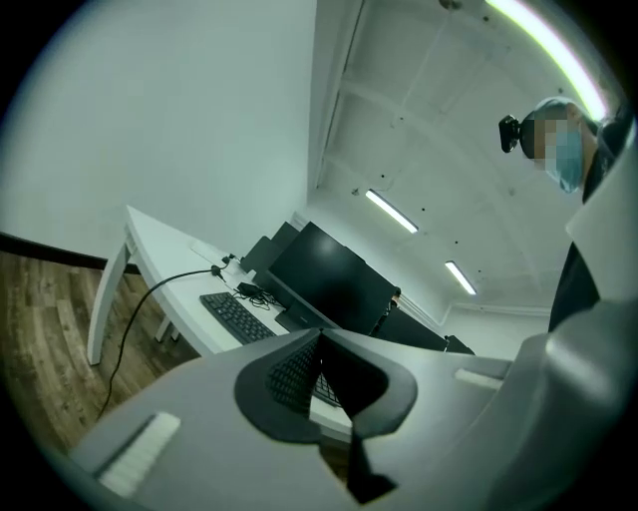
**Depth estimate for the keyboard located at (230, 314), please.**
0.317 meters

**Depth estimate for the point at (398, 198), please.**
2.873 meters

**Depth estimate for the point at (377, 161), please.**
2.555 meters

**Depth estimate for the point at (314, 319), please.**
0.666 meters

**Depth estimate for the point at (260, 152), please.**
1.452 meters

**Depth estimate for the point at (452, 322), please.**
3.067 meters

